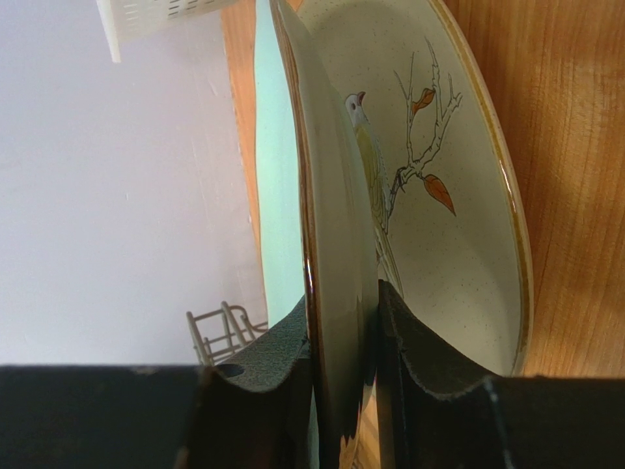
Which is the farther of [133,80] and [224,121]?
[224,121]

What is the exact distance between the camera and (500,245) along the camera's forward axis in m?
0.134

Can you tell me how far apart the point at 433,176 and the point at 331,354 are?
91 mm

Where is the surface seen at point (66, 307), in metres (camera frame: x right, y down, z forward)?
(-0.262, 0.078, 0.479)

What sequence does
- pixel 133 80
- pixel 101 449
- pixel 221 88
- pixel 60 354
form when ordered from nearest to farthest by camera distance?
pixel 101 449 < pixel 133 80 < pixel 221 88 < pixel 60 354

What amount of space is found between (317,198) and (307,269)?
0.057 ft

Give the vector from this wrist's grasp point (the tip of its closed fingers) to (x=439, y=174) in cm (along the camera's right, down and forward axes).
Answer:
(3.4, -4.4, 1.0)

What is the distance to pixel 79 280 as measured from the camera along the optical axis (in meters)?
0.474

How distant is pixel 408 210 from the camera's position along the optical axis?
184 mm

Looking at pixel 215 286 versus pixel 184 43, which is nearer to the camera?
pixel 184 43

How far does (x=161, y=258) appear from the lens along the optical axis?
502 millimetres

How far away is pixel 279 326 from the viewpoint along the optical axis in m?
0.101

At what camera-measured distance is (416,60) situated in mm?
149

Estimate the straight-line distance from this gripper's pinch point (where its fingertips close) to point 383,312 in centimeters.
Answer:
3.6

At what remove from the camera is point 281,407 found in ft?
0.224

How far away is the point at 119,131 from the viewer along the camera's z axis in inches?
17.23

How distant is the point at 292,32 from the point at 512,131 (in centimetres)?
7.6

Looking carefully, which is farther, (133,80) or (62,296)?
(62,296)

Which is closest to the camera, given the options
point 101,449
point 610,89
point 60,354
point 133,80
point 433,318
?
point 101,449

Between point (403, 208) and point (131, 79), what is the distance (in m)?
0.348

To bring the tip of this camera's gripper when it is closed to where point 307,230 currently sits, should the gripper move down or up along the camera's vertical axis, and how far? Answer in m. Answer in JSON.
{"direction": "up", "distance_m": 0.021}

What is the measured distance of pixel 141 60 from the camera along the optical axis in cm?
42.3

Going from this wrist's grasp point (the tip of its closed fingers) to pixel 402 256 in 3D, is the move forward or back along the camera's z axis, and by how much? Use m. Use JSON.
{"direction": "forward", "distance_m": 0.049}

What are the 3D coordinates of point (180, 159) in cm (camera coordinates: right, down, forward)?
(-14.0, -8.1, 47.0)

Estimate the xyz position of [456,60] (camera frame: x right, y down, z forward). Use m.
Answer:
(0.042, -0.051, 0.120)

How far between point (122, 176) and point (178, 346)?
0.226 meters

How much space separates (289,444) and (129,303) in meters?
0.478
